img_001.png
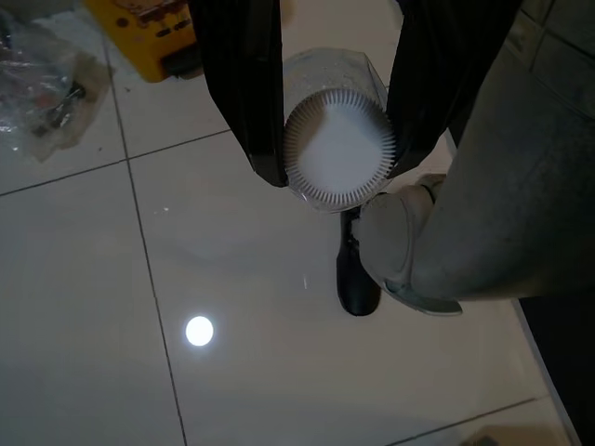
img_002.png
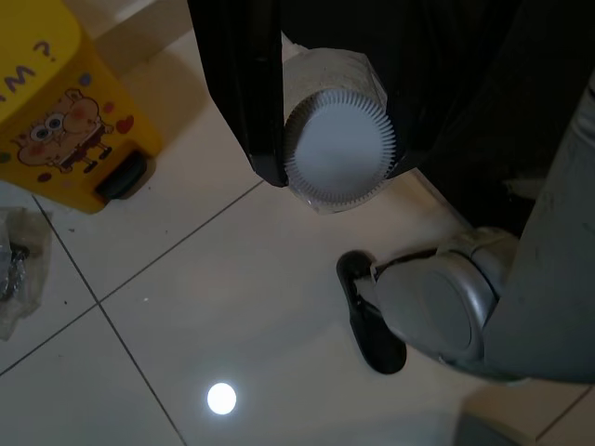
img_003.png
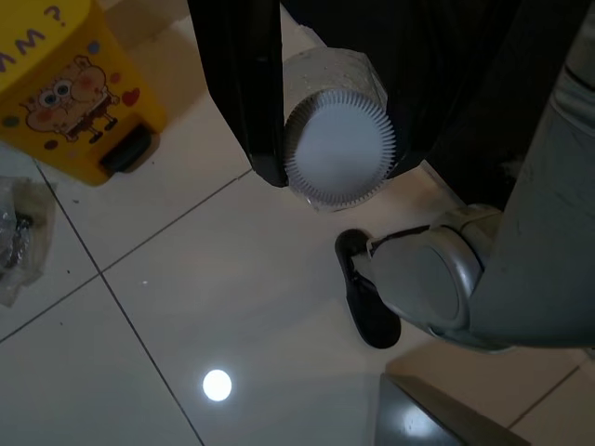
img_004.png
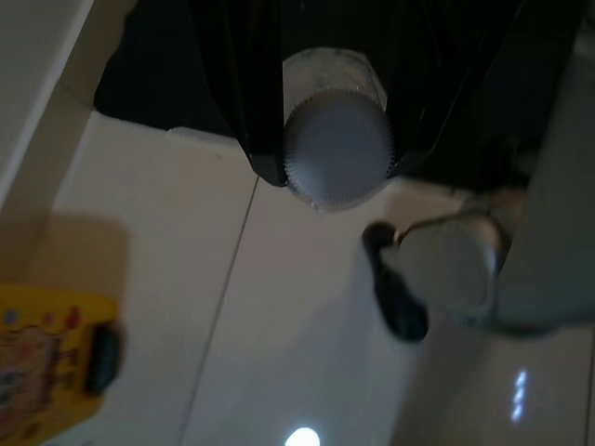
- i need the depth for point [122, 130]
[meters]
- 0.641 m
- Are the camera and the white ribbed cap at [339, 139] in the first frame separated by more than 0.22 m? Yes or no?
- no
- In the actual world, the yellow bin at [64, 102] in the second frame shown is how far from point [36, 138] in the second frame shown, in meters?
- 0.051 m
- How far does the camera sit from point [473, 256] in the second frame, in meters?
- 0.238 m
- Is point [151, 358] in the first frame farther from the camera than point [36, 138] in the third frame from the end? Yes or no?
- yes
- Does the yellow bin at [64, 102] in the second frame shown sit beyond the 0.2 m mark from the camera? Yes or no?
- yes
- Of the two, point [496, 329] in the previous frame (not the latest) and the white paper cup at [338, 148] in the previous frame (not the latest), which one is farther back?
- point [496, 329] in the previous frame (not the latest)
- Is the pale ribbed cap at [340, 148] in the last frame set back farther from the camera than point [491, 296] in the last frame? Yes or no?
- no
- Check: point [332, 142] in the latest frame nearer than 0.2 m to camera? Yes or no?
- yes
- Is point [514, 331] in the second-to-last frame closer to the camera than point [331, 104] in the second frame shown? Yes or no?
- no
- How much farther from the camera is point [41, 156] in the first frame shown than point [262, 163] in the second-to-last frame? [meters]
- 0.539 m
